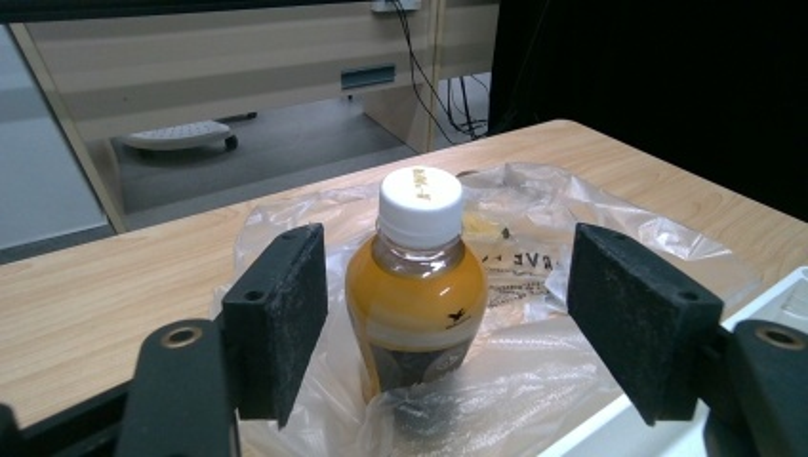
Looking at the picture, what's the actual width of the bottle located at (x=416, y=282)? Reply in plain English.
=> Best guess: 5.4 centimeters.
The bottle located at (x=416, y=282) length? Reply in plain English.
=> It comes to about 8.5 centimeters.
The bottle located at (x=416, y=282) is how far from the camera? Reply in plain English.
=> That's 14.9 centimeters.
